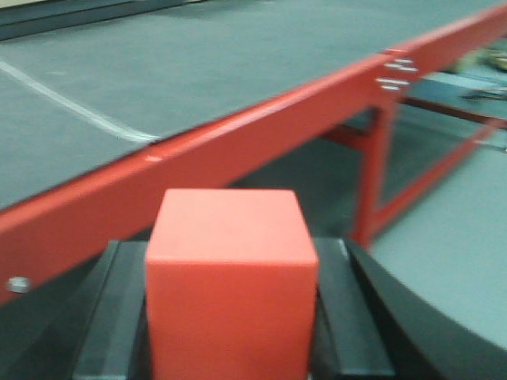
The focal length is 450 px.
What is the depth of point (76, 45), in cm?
113.5
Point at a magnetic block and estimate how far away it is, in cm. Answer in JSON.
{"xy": [233, 285], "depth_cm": 8.7}
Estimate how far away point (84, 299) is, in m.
0.091
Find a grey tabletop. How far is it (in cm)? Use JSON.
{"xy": [206, 45], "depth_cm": 110.5}
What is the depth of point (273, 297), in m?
0.088
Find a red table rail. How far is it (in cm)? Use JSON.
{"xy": [206, 158], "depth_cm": 66.3}
